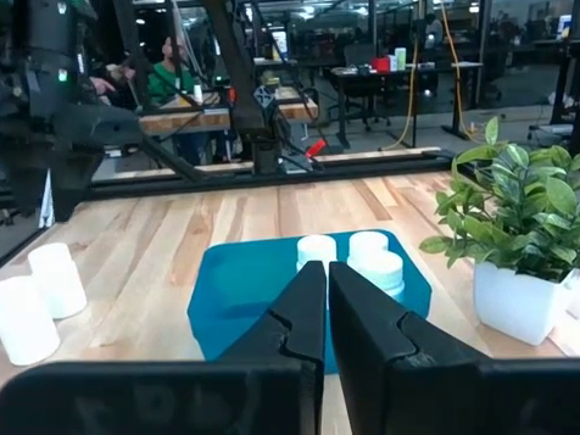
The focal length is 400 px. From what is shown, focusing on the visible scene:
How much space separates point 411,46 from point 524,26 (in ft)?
4.203

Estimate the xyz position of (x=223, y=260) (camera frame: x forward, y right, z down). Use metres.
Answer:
(0.402, -0.067, 0.043)

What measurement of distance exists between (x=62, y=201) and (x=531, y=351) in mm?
439

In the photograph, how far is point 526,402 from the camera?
0.036 m

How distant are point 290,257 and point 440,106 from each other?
490.9 centimetres

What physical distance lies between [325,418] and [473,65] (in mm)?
4982

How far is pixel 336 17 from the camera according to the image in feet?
13.662

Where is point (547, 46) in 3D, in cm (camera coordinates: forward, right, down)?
(436.8, 289.4, -191.5)

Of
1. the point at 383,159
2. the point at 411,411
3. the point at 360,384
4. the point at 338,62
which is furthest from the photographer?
the point at 338,62

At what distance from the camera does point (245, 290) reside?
417 millimetres

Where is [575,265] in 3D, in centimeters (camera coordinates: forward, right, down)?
(29.6, 21.7, 3.6)

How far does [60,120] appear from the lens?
0.354 m

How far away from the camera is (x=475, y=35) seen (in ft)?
14.187

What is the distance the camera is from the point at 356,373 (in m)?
0.076

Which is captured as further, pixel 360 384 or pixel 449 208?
pixel 449 208

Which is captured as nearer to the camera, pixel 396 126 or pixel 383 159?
pixel 383 159

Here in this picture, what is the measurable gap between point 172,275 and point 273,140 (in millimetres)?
356

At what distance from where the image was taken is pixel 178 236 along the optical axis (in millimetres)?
589

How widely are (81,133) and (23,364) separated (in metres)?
0.212

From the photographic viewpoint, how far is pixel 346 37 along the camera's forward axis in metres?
4.233

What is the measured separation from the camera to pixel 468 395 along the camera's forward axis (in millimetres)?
36

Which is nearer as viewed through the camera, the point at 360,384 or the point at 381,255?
the point at 360,384

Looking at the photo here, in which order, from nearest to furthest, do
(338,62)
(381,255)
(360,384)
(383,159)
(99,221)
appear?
(360,384) < (381,255) < (99,221) < (383,159) < (338,62)
